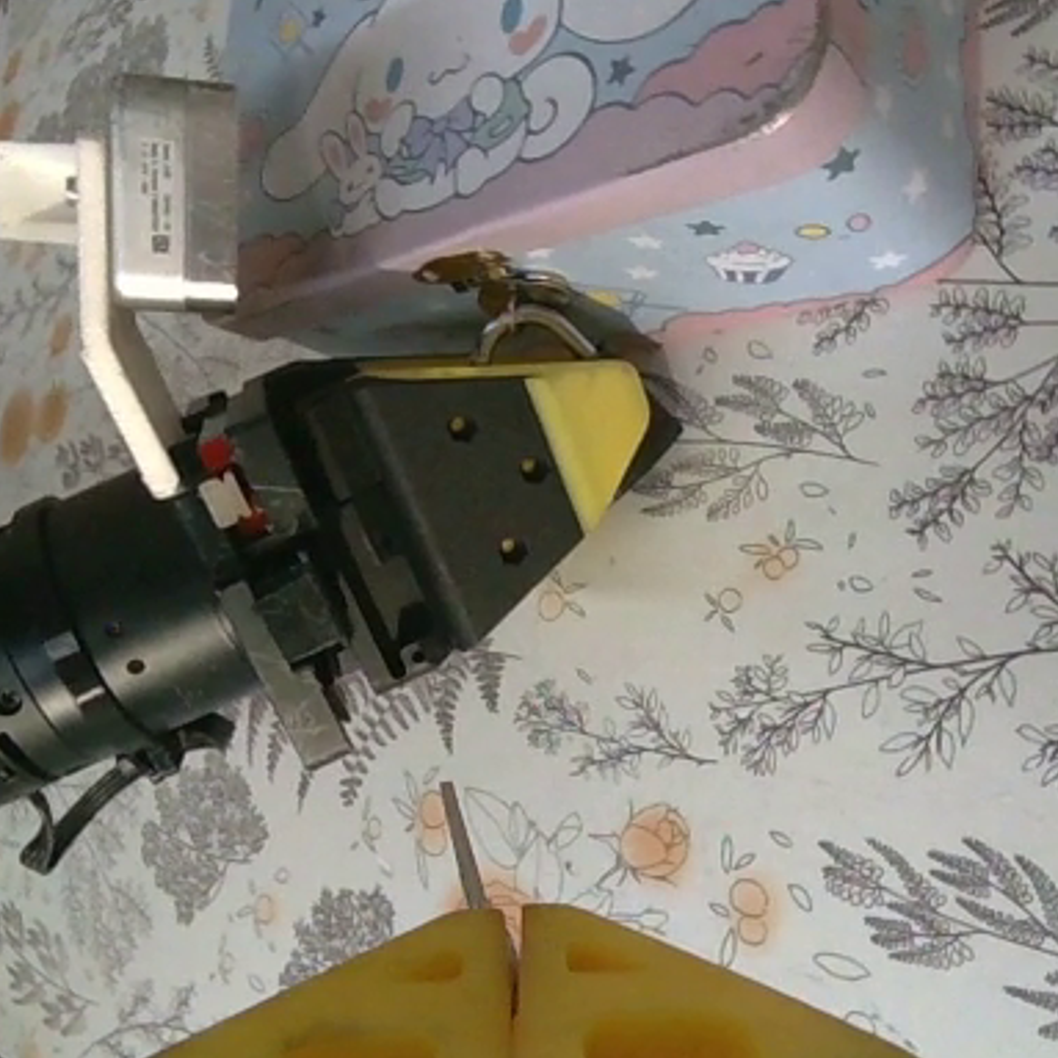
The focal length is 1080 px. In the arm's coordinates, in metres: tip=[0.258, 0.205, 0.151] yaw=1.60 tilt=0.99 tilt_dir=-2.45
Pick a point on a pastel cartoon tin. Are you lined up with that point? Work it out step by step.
Pastel cartoon tin: pixel (542, 59)
Spot straight below the gripper: (1043, 904)
Offset right in the picture ≈ -0.040 m
Offset up in the picture ≈ 0.153 m
Picture right, in the arm's axes = (cos(yaw), sin(yaw)) = (cos(1.60), sin(1.60)) = (-0.029, 1.000)
Picture up, in the arm's axes = (-sin(yaw), cos(yaw)) = (-1.000, -0.029)
Move = offset right × picture right + offset up × picture up = -0.040 × (-0.029, 1.000) + 0.153 × (-1.000, -0.029) = (-0.152, -0.044) m
Goal = tip + move = (0.258, 0.205) + (-0.152, -0.044) = (0.106, 0.161) m
Distance to move = √((-0.152)² + (-0.044)²) = 0.158 m
Lined up (within 0.02 m)? 0.158 ≥ 0.02, so no
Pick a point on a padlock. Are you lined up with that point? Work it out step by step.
Padlock: pixel (515, 316)
Spot straight below the gripper: (1043, 904)
Offset right in the picture ≈ -0.074 m
Offset up in the picture ≈ 0.124 m
Picture right, in the arm's axes = (cos(yaw), sin(yaw)) = (cos(1.60), sin(1.60)) = (-0.029, 1.000)
Picture up, in the arm's axes = (-sin(yaw), cos(yaw)) = (-1.000, -0.029)
Move = offset right × picture right + offset up × picture up = -0.074 × (-0.029, 1.000) + 0.124 × (-1.000, -0.029) = (-0.122, -0.078) m
Goal = tip + move = (0.258, 0.205) + (-0.122, -0.078) = (0.136, 0.127) m
Distance to move = √((-0.122)² + (-0.078)²) = 0.145 m
Lined up (within 0.02 m)? 0.145 ≥ 0.02, so no
